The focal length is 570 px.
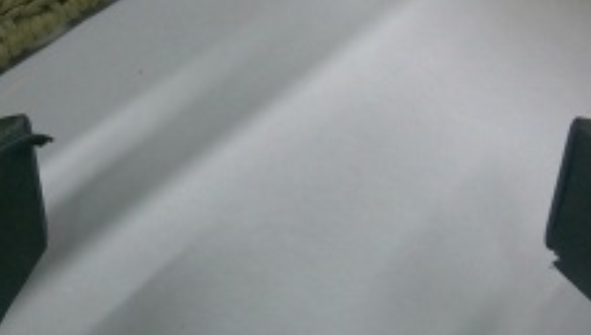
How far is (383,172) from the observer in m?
0.126

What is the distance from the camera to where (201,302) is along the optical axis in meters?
0.111

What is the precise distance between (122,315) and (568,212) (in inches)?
3.13

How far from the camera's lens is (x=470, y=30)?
14.8 cm

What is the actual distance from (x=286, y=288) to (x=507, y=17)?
9.2 centimetres

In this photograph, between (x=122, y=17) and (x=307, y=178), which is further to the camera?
(x=122, y=17)

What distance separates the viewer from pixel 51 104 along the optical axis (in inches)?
5.26

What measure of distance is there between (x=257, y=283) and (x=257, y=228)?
0.012m

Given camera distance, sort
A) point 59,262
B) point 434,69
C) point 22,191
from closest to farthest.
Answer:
1. point 22,191
2. point 59,262
3. point 434,69

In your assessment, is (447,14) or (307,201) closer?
(307,201)

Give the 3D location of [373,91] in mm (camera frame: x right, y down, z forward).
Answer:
(18, -18, 137)

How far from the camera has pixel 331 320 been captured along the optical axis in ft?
0.360

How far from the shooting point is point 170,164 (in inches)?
4.96

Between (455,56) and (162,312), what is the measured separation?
92 millimetres

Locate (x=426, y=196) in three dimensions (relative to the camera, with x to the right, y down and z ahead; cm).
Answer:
(2.7, 0.6, 12.4)

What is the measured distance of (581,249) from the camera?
0.075m

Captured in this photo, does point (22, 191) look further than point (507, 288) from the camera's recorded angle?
No

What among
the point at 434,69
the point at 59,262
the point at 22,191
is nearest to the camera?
the point at 22,191

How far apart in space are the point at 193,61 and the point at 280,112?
0.087 ft

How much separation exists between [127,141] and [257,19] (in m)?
0.047

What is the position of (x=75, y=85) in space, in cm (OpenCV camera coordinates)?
(-5.4, -2.0, 13.6)

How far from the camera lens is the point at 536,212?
0.122 meters

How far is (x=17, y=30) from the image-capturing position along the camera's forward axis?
13.2cm
